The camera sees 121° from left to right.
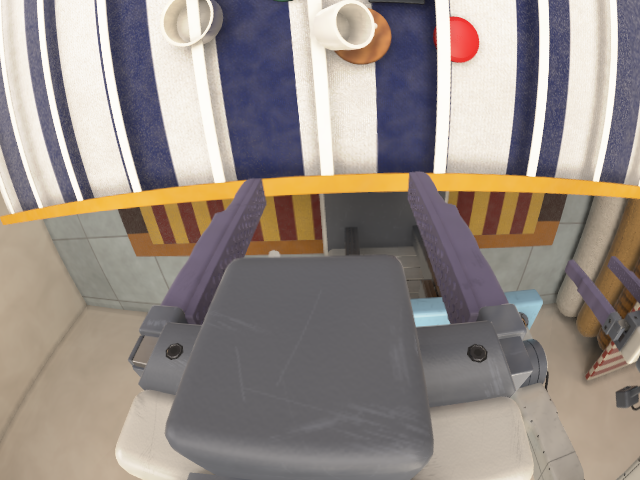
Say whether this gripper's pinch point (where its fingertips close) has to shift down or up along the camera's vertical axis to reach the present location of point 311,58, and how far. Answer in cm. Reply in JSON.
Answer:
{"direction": "up", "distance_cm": 29.4}

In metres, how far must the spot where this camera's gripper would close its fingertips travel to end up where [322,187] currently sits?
0.393

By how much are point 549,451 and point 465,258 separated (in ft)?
1.653

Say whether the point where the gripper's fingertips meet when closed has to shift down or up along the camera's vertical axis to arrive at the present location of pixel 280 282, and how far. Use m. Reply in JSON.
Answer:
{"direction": "down", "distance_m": 0.036}

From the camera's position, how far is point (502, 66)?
439mm

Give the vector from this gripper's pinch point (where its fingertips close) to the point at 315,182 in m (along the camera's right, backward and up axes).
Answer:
(-0.017, -0.383, 0.076)

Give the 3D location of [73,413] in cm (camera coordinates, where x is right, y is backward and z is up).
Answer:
(-157.9, -124.8, -111.1)

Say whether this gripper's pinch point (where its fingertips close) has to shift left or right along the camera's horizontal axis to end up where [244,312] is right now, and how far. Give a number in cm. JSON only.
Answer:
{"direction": "left", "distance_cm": 2.0}

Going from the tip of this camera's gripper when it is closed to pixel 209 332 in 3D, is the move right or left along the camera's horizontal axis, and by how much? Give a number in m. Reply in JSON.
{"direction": "left", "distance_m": 0.024}

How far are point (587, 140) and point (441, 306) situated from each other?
53.3 centimetres

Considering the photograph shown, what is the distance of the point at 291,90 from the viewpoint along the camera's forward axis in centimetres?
50.5

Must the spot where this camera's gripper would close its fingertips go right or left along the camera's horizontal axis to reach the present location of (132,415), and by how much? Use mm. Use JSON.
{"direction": "left", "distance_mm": 47}

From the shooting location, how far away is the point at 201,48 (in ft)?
1.388

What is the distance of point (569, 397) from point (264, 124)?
79.29 inches

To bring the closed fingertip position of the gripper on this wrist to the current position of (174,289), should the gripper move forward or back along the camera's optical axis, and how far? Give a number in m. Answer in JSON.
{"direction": "back", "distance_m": 0.072}

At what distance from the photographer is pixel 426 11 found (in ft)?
1.329

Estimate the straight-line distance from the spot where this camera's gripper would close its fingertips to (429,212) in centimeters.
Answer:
6.1

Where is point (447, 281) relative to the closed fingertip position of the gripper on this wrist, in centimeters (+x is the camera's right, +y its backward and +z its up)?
(3.5, 7.0, -4.3)

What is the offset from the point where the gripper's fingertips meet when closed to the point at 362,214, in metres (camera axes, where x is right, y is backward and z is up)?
(0.173, -1.112, 0.079)

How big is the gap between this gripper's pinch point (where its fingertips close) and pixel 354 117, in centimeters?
41.5
